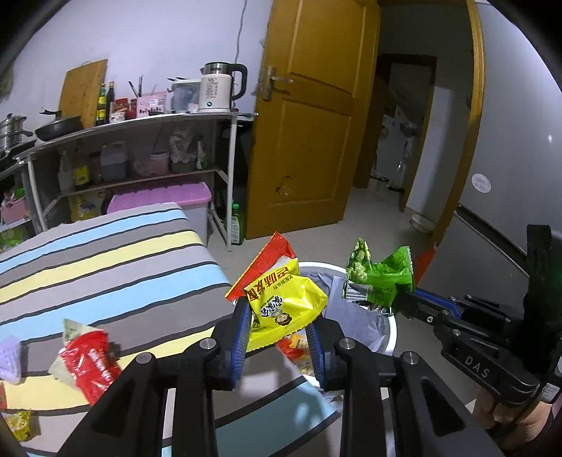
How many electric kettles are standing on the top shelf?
One kettle
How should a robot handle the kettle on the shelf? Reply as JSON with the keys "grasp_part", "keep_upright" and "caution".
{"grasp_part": "handle", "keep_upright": true, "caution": "It may hold hot water, so move it slowly and avoid tilting it."}
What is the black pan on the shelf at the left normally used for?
It is normally used for cooking or frying food on a stove.
Which one is less deep in the scene, point (352, 69) or the spot @ (285, 299)?
spot @ (285, 299)
Which is farther away in this picture, point (322, 401) or the striped bed @ (105, 267)?
striped bed @ (105, 267)
Which is the far one, point (308, 251) or point (394, 238)?
point (394, 238)
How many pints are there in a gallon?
Eight pints
